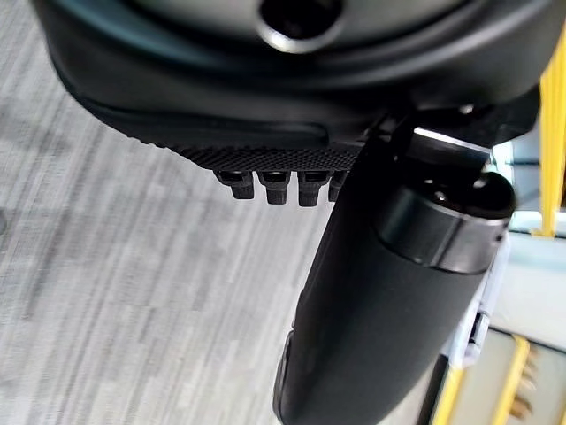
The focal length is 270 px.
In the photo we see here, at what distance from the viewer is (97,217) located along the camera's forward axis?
539mm

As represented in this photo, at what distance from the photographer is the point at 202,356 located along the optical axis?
2.547 ft

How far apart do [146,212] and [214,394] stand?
23.88 inches

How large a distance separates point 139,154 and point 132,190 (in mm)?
78

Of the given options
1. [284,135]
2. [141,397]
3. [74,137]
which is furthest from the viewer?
[141,397]

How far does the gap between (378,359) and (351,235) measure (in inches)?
1.48

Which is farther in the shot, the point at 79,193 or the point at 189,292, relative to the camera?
the point at 189,292

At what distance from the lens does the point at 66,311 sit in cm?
53.0

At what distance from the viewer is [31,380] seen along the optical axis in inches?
19.88

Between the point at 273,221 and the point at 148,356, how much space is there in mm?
492

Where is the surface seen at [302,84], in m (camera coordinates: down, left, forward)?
(-0.025, -0.001, 0.048)

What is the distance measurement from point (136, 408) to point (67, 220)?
1.630 ft

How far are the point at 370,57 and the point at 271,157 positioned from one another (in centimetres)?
4.7

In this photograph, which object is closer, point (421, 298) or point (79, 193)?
point (421, 298)

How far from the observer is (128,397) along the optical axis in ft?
2.126

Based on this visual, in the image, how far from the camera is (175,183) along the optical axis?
2.070ft

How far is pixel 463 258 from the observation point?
61mm

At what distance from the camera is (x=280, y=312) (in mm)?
976

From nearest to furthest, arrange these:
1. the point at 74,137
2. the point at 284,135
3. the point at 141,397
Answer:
the point at 284,135, the point at 74,137, the point at 141,397

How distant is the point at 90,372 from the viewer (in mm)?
578

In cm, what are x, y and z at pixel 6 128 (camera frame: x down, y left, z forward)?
(-15.6, 47.3, 42.8)

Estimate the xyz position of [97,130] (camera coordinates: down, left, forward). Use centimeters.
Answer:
(-17.8, 37.9, 51.1)
